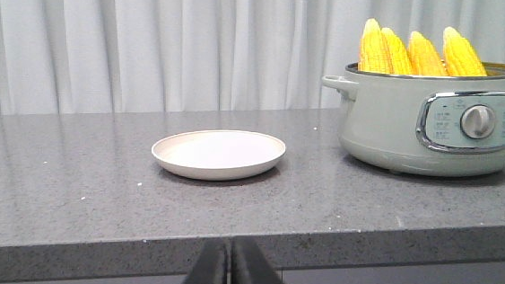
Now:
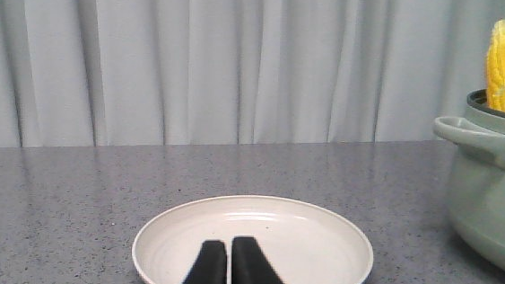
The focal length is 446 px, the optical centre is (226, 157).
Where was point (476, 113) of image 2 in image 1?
[345, 72]
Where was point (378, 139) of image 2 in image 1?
[322, 107]
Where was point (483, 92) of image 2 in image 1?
[358, 62]
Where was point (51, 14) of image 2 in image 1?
[83, 16]
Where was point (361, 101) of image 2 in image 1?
[308, 78]
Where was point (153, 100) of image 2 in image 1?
[156, 78]
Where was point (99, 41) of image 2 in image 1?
[116, 36]
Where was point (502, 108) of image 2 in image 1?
[363, 69]
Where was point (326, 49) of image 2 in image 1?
[282, 41]
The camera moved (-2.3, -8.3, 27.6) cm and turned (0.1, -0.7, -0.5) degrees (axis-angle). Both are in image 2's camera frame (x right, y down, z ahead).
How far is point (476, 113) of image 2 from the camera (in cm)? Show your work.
In image 1: (345, 72)
Lens distortion: small
Corrected for the turn = (345, 72) rotated by (-0.1, 0.7, 0.5) degrees = (352, 74)
Disparity in x = 352 - 476 = -124 px
Pixels from centre = 352 - 226 = 126 px
Depth = (focal length * move right - pixels from centre * move ahead) / disparity = (446 * (-2.3) - 126 * 27.6) / (-124) = (-1025.8 - 3477.6) / (-124) = -4503.4 / (-124) = 36.3 cm
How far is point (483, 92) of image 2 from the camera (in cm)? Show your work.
In image 1: (358, 62)
Lens distortion: small
Corrected for the turn = (358, 62) rotated by (-0.1, 0.7, 0.5) degrees = (365, 64)
Disparity in x = 365 - 483 = -118 px
Pixels from centre = 365 - 226 = 139 px
Depth = (focal length * move right - pixels from centre * move ahead) / disparity = (446 * (-2.3) - 139 * 27.6) / (-118) = (-1025.8 - 3836.4) / (-118) = -4862.2 / (-118) = 41.2 cm
